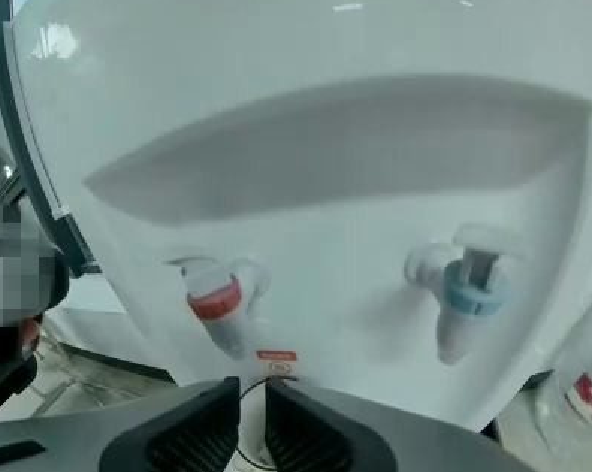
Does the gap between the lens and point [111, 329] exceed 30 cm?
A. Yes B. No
A
